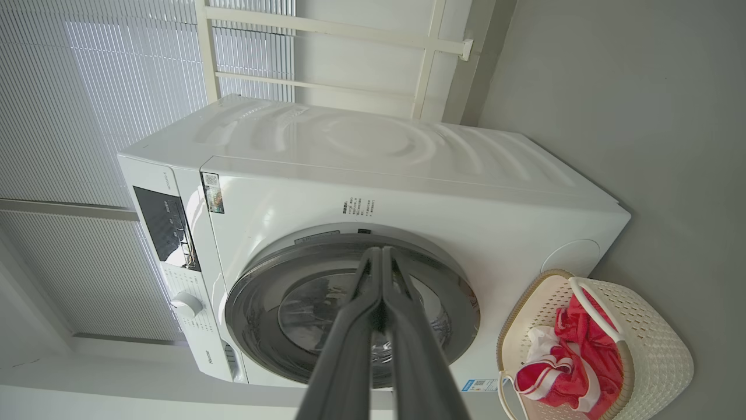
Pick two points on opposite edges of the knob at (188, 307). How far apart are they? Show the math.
Actual size ~ 5.6 cm
Endpoints: (176, 295), (196, 315)
Size in the image = sqrt((196 - 176)**2 + (315 - 295)**2) = 28 px
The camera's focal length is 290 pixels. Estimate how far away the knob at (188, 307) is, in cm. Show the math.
Depth = focal length * actual size / size in the image = 290 * 5.6 / 28 = 58.0 cm
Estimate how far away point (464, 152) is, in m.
0.591
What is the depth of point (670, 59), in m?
0.409
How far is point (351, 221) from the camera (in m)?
0.451
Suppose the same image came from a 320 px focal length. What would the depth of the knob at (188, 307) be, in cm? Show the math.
Depth = focal length * actual size / size in the image = 320 * 5.6 / 28 = 64.0 cm
